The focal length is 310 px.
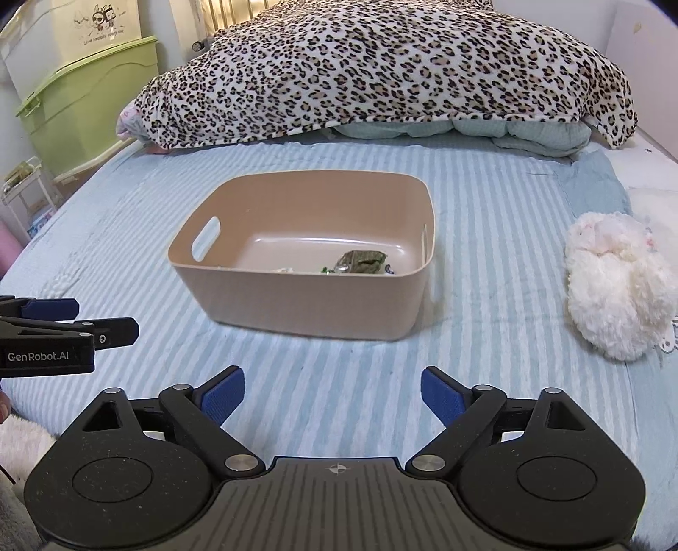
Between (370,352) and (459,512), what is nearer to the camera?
(459,512)

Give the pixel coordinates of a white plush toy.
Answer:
[617, 288]

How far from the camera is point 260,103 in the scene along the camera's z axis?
68.0 centimetres

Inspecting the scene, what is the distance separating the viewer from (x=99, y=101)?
2.669 feet

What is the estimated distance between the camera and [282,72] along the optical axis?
61.7 centimetres

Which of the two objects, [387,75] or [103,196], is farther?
[103,196]

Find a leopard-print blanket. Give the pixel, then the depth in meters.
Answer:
(382, 68), 0.559 meters

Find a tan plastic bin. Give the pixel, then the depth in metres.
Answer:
[304,305], 0.316 metres

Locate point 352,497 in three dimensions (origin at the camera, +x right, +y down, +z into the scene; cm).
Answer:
(0.3, 3.6, 4.9)

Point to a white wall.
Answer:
(636, 51)

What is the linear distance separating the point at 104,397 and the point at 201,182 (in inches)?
28.33

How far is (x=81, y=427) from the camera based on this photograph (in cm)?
6.0

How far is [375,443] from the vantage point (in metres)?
0.281

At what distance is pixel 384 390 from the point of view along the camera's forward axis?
12.44 inches

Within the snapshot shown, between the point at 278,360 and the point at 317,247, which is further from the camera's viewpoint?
the point at 317,247

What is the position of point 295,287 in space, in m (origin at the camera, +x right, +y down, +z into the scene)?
(-0.038, -0.010, 0.295)

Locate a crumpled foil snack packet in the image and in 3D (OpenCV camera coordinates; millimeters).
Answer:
(362, 261), at (33, -45, 386)

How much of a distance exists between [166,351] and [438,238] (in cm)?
42.3

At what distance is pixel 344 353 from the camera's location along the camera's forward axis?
352mm

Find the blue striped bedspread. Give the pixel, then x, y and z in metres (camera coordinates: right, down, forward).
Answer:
(500,204), at (0.298, -0.170, 0.501)

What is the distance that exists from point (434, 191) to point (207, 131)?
0.660 m

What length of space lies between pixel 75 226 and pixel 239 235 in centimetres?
62.2

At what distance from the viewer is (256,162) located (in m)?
0.705
